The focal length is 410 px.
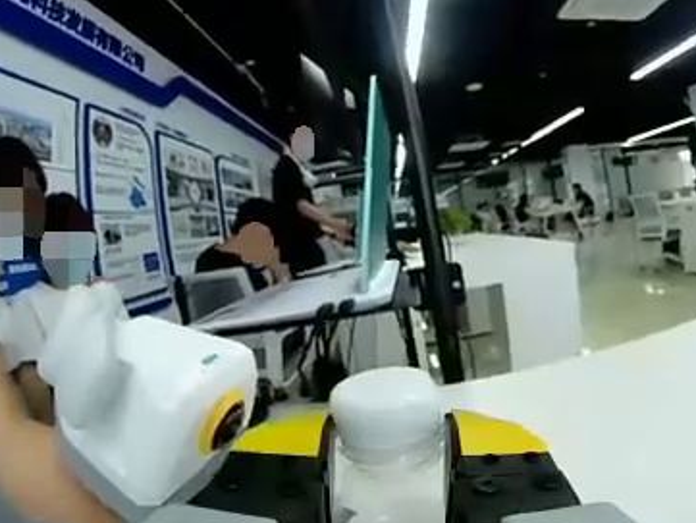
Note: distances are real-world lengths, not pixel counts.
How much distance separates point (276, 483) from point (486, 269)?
1854 mm

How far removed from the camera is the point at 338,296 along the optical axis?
501 mm

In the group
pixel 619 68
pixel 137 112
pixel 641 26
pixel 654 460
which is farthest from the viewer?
pixel 619 68

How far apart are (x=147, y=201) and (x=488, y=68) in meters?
3.652

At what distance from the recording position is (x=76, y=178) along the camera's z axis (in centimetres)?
168.6

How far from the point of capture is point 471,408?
43.7cm

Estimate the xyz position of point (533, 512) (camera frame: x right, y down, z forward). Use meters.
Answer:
(0.034, 0.049, 0.061)

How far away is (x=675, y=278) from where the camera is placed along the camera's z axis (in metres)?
2.962

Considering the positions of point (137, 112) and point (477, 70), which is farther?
point (477, 70)

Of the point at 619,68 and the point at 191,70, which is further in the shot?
the point at 619,68

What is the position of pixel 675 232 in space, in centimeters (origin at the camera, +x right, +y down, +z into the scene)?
(336.7, -24.4, 317.5)

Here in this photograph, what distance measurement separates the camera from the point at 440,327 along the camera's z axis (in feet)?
1.954

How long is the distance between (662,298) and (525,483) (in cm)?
361.2

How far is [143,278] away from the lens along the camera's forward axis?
2196 millimetres

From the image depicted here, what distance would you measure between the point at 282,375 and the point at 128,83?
1.995m

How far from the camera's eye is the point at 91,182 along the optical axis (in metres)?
1.809

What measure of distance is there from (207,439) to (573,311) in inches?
78.55

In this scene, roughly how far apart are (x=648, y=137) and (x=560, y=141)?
4.465ft

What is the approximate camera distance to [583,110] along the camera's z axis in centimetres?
414.5

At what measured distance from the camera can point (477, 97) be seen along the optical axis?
4329 millimetres

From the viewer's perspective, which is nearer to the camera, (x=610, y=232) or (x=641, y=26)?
(x=641, y=26)

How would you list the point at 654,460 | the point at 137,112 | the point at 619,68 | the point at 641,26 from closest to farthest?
the point at 654,460, the point at 137,112, the point at 641,26, the point at 619,68

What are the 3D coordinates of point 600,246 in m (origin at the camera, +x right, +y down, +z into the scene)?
(2.978, -0.146, 4.130)
